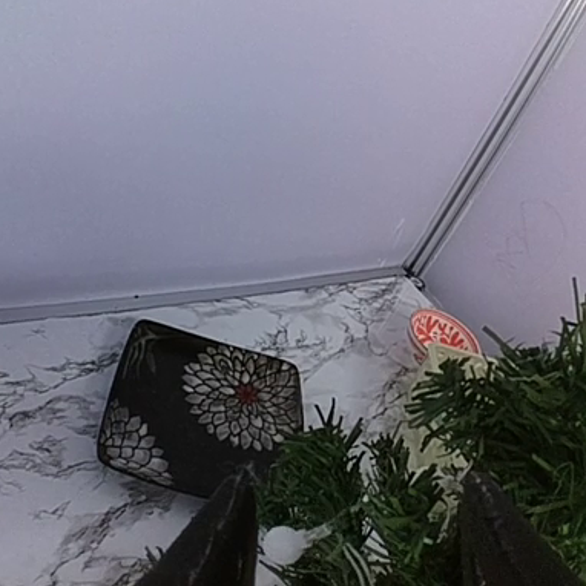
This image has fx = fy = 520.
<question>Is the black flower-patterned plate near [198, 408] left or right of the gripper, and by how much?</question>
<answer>15.7 cm left, more or less.</answer>
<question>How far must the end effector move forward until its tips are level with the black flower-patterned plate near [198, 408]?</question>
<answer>I'd say 30.2 cm.</answer>
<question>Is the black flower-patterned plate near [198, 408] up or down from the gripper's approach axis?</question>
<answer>Go down.</answer>
